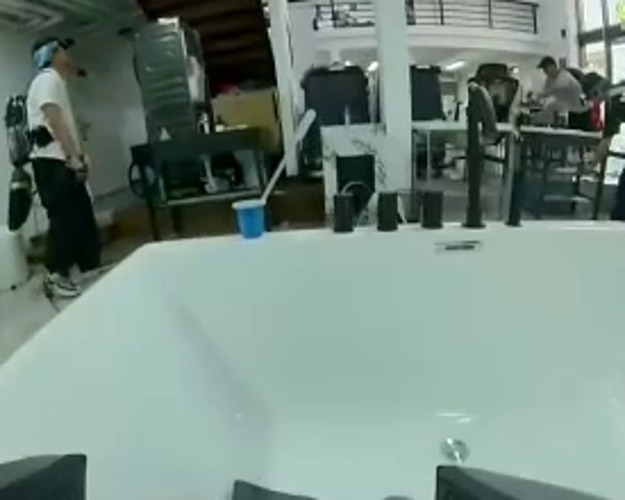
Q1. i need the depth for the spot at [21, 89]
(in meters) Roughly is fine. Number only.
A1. 2.73

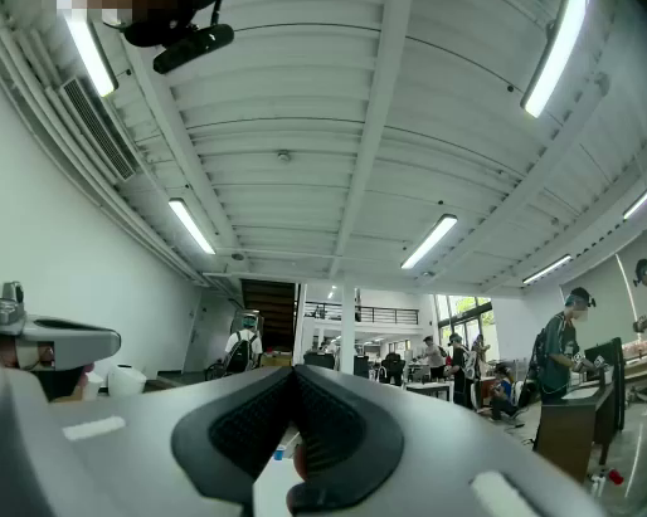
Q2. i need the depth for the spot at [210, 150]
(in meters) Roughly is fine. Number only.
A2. 1.53

